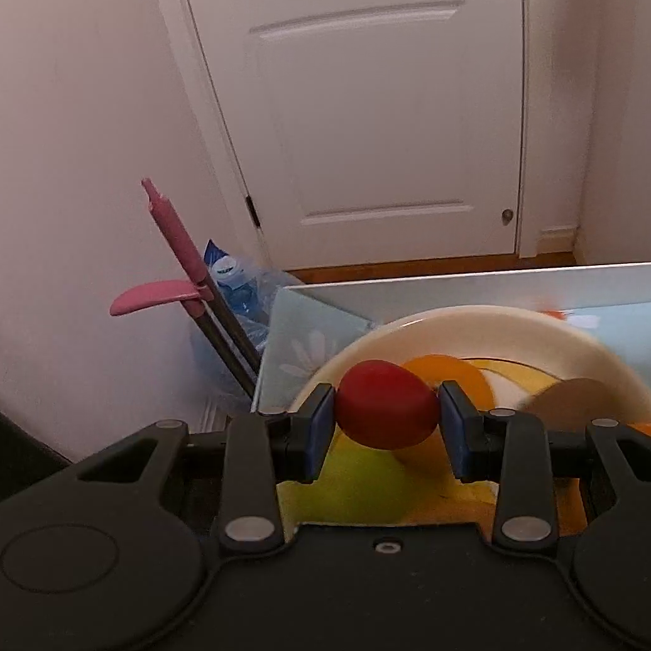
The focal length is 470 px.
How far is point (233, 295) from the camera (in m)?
0.835
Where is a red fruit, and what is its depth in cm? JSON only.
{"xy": [387, 411], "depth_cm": 14.2}
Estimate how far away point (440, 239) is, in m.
1.420
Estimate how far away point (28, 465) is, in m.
0.341
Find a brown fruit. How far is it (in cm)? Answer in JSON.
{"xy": [570, 399], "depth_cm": 21.9}
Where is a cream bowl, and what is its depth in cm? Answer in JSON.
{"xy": [552, 340], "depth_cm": 26.1}
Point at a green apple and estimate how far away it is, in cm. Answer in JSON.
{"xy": [357, 487], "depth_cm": 19.0}
